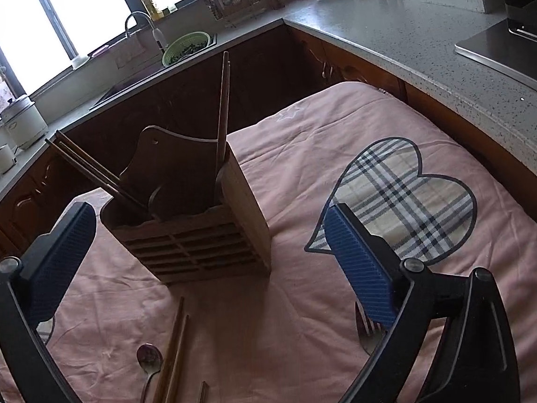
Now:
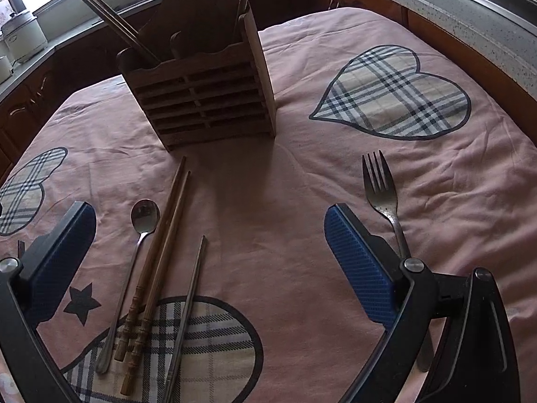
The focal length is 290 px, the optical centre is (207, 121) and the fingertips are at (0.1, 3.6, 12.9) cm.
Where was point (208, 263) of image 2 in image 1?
out of view
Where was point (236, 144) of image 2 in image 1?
[231, 283]
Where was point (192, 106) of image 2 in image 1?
[183, 257]
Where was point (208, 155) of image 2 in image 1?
[204, 296]
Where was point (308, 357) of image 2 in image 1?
out of view
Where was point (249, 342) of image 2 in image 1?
out of view
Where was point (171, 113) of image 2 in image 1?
[163, 260]
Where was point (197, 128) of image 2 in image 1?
[191, 271]
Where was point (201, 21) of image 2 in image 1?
[182, 166]
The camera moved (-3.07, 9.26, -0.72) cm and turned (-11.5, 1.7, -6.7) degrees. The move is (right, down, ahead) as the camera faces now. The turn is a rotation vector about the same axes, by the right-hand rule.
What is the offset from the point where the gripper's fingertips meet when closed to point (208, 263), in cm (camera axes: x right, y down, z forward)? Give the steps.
In image 1: out of view, so can't triangulate
Estimated depth ~ 20.7 cm
Right of the camera ~ 0.1 cm
Down from the camera ~ 11.1 cm
From the fingertips = (right, down, depth) - fingertips = (0.1, 11.1, 20.7) - (0.1, 3.6, 12.9) = (0.0, 7.5, 7.8) cm
Would the fingertips close on that exact spot? no
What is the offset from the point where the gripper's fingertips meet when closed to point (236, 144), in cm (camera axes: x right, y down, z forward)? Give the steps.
In image 1: (231, 283)
Lens distortion: too large to triangulate
Estimated depth ~ 31.3 cm
Right of the camera = (x - centre x) * depth / focal length = (236 - 207) * 31.3 / 290 = 3.1 cm
Down from the camera = (y - centre y) * depth / focal length = (144 - 121) * 31.3 / 290 = 2.5 cm
From the fingertips = (right, down, depth) - fingertips = (3.1, 2.5, 31.3) - (0.1, 3.6, 12.9) = (3.0, -1.1, 18.4) cm
Would the fingertips close on that exact spot? no
